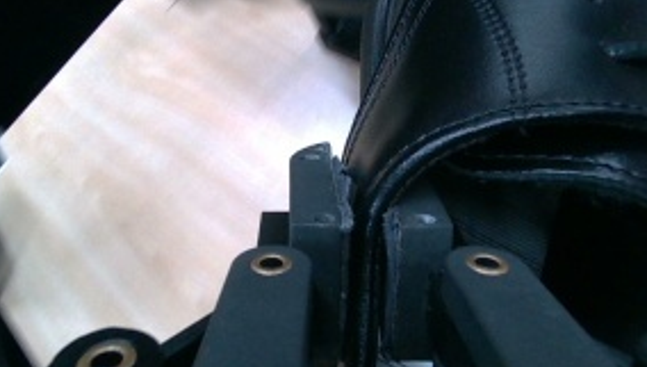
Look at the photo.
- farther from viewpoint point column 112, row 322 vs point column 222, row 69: point column 222, row 69
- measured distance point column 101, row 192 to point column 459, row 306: 0.431 m
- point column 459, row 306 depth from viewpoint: 0.068 m
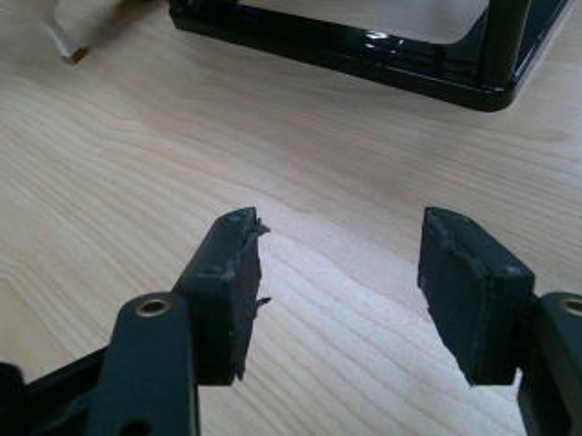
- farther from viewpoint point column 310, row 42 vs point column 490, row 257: point column 310, row 42
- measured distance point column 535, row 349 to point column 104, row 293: 0.193 m
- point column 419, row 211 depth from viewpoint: 0.181 m
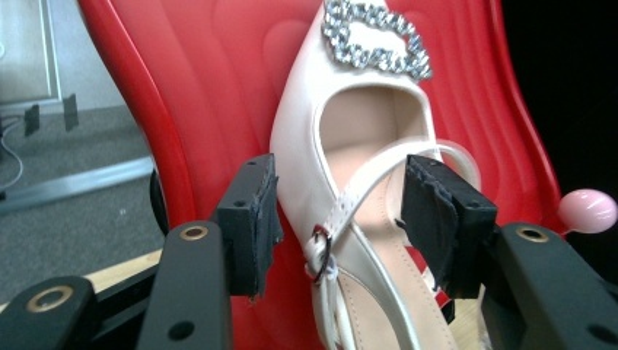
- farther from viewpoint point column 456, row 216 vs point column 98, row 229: point column 98, row 229
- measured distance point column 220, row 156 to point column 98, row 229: 1.205 m
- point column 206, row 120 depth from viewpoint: 0.148 m
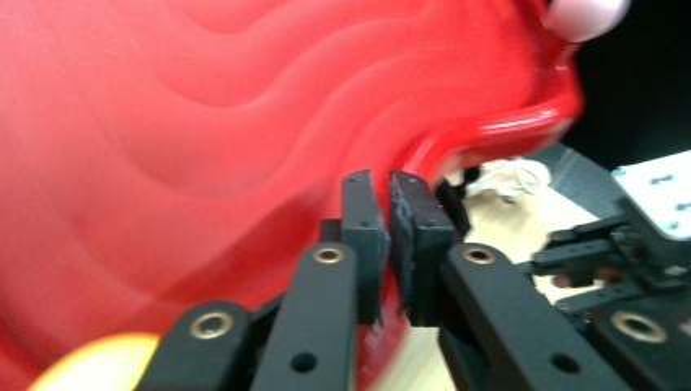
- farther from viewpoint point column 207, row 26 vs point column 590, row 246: point column 590, row 246
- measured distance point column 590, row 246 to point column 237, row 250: 0.252 m
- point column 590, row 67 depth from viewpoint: 1.156 m
